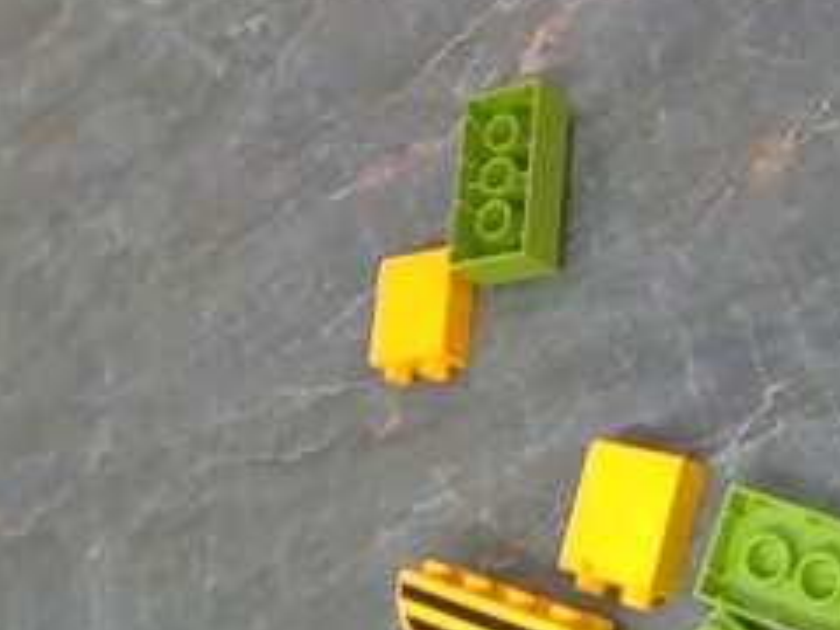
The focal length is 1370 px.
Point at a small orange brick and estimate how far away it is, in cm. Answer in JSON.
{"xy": [425, 313], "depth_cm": 46.2}
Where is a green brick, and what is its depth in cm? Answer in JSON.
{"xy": [512, 180], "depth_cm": 45.1}
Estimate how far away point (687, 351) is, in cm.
41.2
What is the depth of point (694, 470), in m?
0.386
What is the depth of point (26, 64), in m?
0.724
